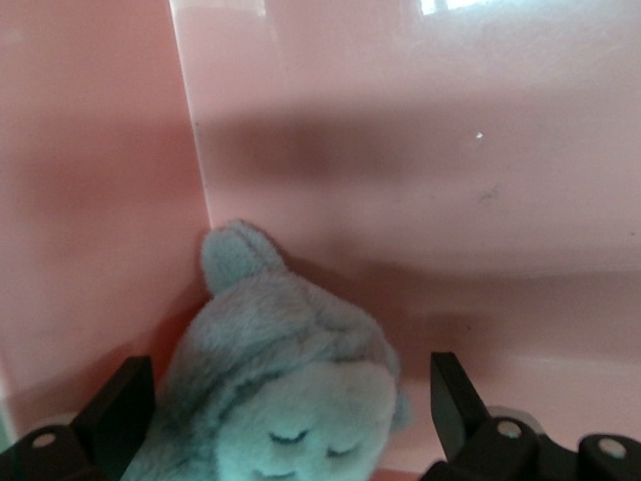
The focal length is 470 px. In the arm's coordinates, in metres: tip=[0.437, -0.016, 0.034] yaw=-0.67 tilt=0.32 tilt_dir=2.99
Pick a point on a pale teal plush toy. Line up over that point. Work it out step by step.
Pale teal plush toy: pixel (281, 390)
Going straight down, the gripper lands at: (292, 362)
Gap right in the image: about 0.006 m (measured in the arm's xy plane; from this camera angle, the point appears left of the landing spot)
Gap up in the image: about 0.011 m (measured in the arm's xy plane; from this camera angle, the point appears below the landing spot)
Image right, in the arm's axes = (cos(yaw), sin(yaw)) = (cos(-0.67), sin(-0.67)) = (0.784, -0.621)
Image up, in the arm's axes = (-sin(yaw), cos(yaw)) = (0.621, 0.784)
Move = gap right * image right + gap up * image up = 0.006 * (0.784, -0.621) + 0.011 * (0.621, 0.784) = (0.012, 0.005) m
Target = tip + move = (0.437, -0.016) + (0.012, 0.005) = (0.449, -0.011) m
Length of the move = sqrt(0.012^2 + 0.005^2) = 0.013 m
Already lined up (within 0.02 m)? 0.013 < 0.02, so yes
